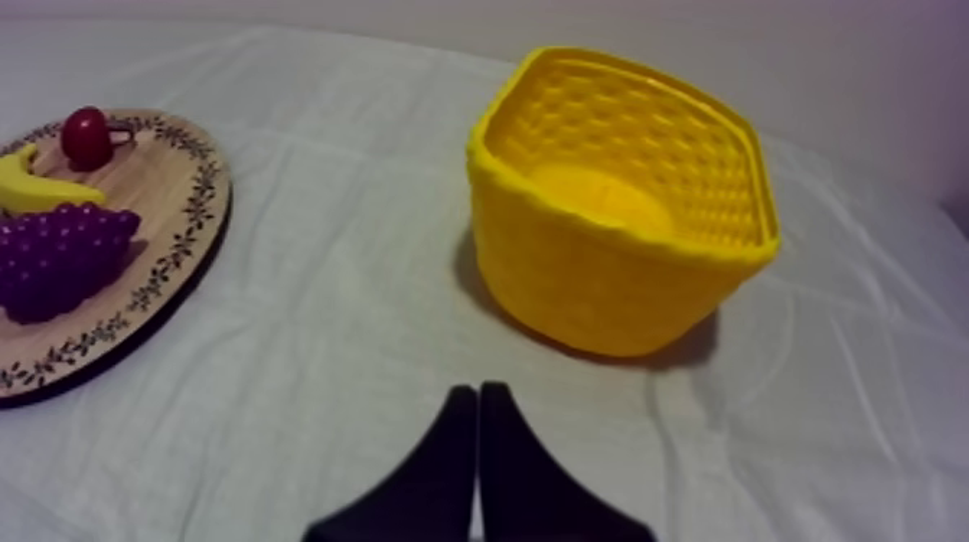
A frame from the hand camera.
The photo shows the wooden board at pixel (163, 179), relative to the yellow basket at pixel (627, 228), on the left.
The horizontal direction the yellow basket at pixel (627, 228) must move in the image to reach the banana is left.
